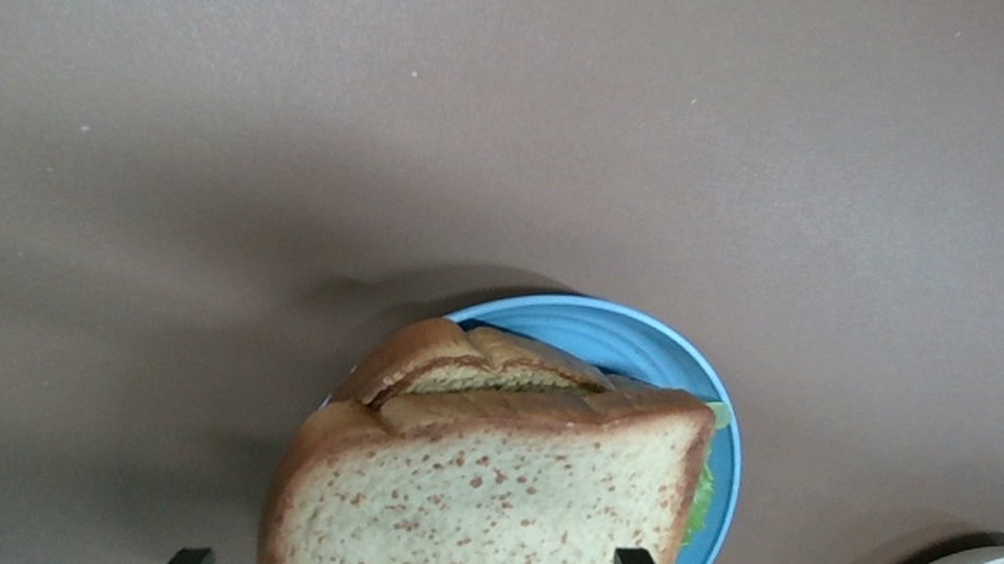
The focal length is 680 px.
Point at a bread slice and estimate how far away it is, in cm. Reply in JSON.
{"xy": [444, 530], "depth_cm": 21.7}
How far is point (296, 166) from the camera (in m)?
0.227
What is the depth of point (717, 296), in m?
0.287
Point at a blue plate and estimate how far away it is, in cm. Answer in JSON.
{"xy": [611, 335], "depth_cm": 26.4}
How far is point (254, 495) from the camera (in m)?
0.266
